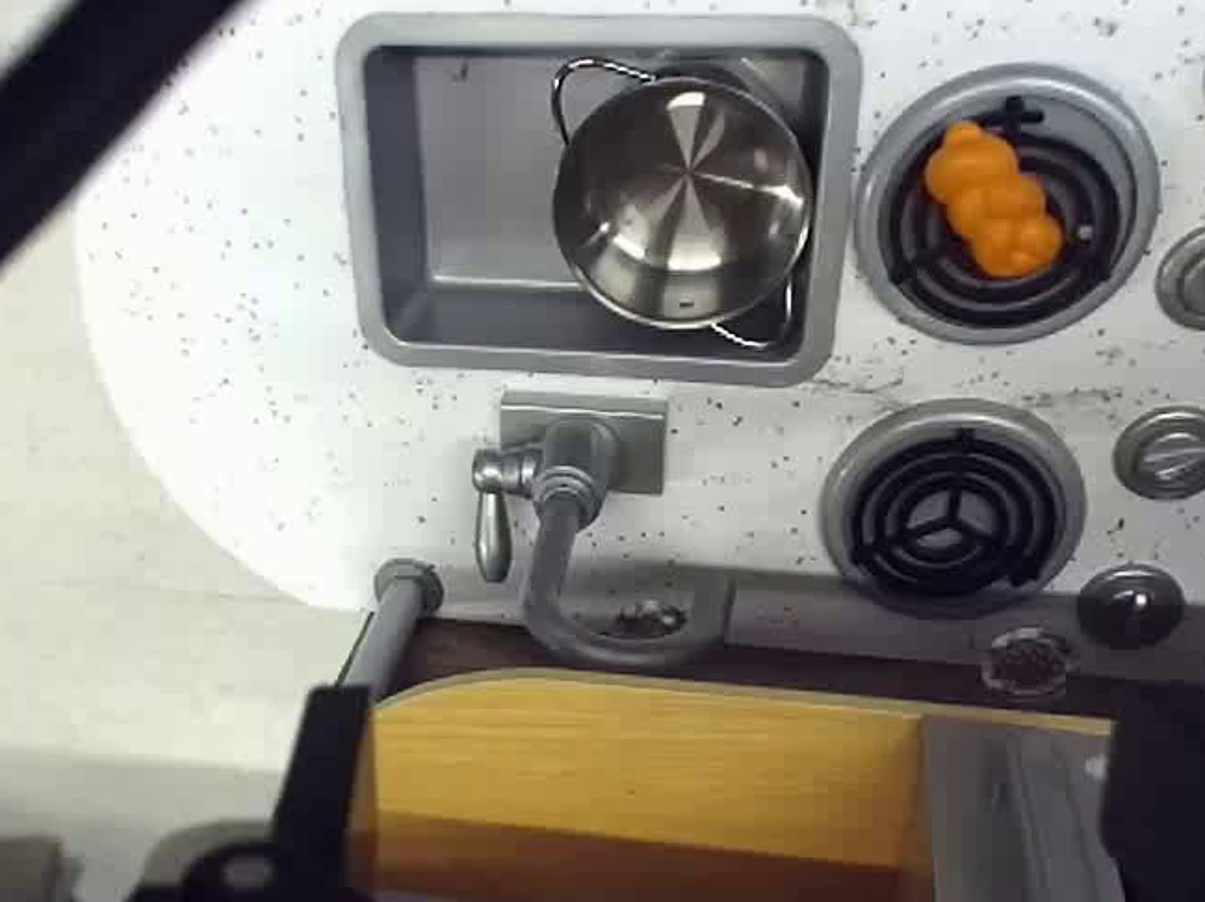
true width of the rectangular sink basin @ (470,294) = 18.0 centimeters
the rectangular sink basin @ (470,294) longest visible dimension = 25.5 centimeters
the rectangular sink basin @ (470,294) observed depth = 79.8 centimeters
